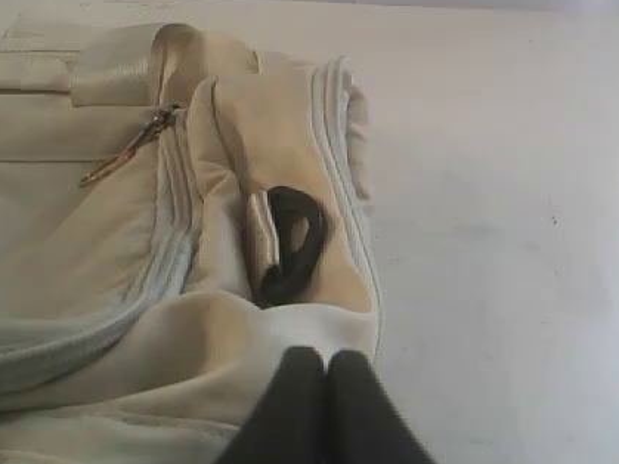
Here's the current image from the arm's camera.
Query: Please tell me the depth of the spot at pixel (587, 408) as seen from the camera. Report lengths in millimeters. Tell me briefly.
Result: Looking through the camera, the spot at pixel (587, 408) is about 271 mm away.
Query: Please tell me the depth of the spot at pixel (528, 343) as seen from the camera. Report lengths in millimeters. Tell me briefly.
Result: Looking through the camera, the spot at pixel (528, 343) is about 298 mm away.
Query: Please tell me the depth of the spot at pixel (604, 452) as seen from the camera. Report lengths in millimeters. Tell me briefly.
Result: Looking through the camera, the spot at pixel (604, 452) is about 255 mm away.
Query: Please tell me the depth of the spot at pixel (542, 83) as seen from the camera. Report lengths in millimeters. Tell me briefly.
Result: Looking through the camera, the spot at pixel (542, 83) is about 495 mm away.
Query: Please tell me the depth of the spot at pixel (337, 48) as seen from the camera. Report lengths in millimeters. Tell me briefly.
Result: Looking through the camera, the spot at pixel (337, 48) is about 548 mm away.
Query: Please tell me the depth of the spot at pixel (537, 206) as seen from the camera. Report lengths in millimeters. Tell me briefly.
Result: Looking through the camera, the spot at pixel (537, 206) is about 378 mm away.
